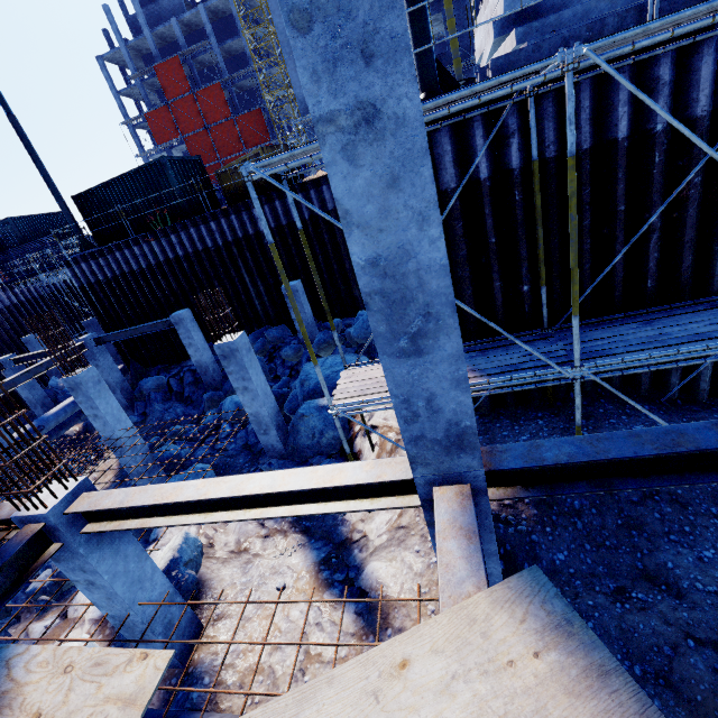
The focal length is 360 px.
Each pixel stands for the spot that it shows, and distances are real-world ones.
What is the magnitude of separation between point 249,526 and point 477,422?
18.7 ft

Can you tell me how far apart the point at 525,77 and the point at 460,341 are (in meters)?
4.51

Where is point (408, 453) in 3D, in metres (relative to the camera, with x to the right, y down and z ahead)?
(0.43, 0.81, 3.06)

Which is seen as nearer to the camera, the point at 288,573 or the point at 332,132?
the point at 332,132

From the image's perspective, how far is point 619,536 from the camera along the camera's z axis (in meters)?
5.58

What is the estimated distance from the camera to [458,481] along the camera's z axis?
313 cm

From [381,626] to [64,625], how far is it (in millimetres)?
7289

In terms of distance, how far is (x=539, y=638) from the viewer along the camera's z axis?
2008 millimetres

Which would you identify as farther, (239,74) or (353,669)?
(239,74)

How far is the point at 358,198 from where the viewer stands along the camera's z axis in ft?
7.22

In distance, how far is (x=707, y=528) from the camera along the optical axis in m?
5.39

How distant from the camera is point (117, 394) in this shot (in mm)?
16750

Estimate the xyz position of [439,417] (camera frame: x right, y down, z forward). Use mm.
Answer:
(637, 468, 2852)

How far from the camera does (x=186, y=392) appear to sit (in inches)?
643

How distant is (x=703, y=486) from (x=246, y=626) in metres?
7.97

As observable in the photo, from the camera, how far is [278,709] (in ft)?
6.72

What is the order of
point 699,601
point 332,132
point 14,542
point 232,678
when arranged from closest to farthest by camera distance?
1. point 332,132
2. point 14,542
3. point 699,601
4. point 232,678

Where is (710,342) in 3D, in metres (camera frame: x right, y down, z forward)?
(5.07, -0.23, 5.18)

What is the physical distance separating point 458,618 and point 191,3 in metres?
72.7

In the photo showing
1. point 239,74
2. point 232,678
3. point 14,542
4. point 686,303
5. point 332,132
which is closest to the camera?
point 332,132

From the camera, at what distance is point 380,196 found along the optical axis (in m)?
2.18

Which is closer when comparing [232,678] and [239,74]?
[232,678]

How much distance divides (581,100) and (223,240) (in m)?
13.5
